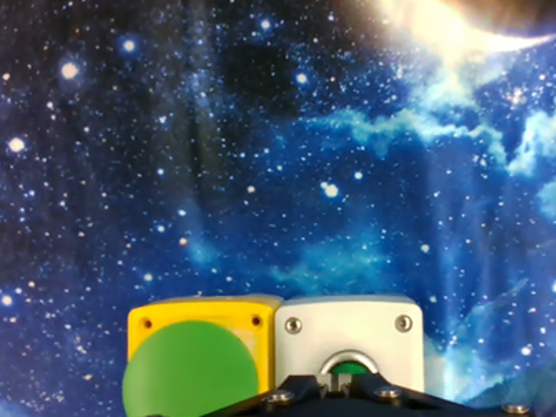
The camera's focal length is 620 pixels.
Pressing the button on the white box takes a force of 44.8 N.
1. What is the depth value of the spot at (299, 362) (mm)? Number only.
289
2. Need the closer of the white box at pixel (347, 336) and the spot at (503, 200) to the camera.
white box at pixel (347, 336)
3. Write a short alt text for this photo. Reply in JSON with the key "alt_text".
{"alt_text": "A yellow box and a white box, each with a green button, side by side on a starry space-themed background, with part of a dark gripper at the bottom edge."}
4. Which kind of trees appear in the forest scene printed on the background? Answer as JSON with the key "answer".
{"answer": "There are no trees; the background shows a space scene with stars and blue clouds, not a forest."}
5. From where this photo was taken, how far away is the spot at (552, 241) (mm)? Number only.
347
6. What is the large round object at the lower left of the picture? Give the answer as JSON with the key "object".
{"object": "green push button"}
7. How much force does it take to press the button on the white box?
It takes 44.8 N to press it.
